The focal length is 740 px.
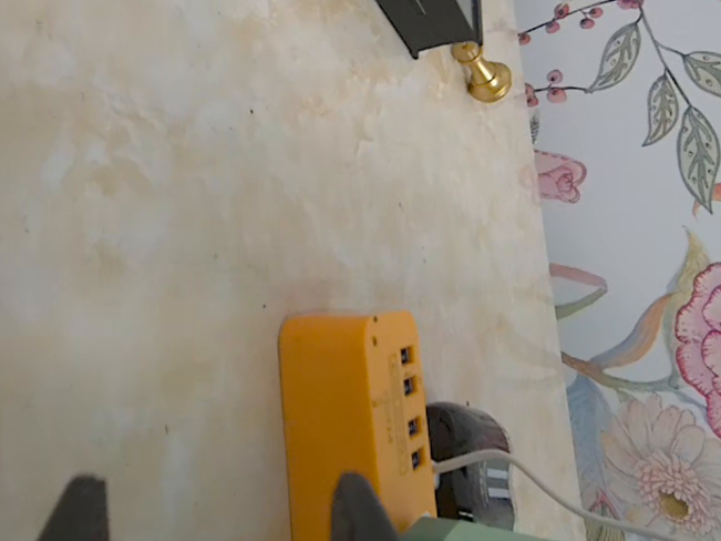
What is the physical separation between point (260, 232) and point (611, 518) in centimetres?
63.3

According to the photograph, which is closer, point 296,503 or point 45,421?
point 45,421

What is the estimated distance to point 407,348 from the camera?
28.1cm

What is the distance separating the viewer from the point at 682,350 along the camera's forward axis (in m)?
0.769

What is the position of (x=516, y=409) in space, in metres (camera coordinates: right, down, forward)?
(0.095, 0.078, 0.548)

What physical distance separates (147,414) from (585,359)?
26.01 inches

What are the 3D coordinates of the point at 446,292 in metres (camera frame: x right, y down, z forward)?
(0.043, 0.007, 0.434)

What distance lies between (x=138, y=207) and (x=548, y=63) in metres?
0.697

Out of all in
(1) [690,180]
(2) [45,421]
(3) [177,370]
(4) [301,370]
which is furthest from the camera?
(1) [690,180]

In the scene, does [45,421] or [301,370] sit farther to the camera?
[301,370]

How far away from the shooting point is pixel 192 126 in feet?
0.704

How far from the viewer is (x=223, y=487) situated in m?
0.221

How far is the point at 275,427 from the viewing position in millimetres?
250

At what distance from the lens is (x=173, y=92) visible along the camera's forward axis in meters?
0.206

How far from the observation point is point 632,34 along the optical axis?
0.781m

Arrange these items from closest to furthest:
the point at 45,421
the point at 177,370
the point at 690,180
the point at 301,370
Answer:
the point at 45,421 → the point at 177,370 → the point at 301,370 → the point at 690,180

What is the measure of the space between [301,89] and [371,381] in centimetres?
10.7

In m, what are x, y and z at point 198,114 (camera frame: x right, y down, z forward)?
(-0.049, -0.044, 0.218)

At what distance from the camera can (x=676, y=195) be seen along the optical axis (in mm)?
769

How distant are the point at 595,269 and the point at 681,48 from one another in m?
0.218

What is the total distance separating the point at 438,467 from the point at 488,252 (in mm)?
258

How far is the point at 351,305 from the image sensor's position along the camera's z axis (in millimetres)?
313
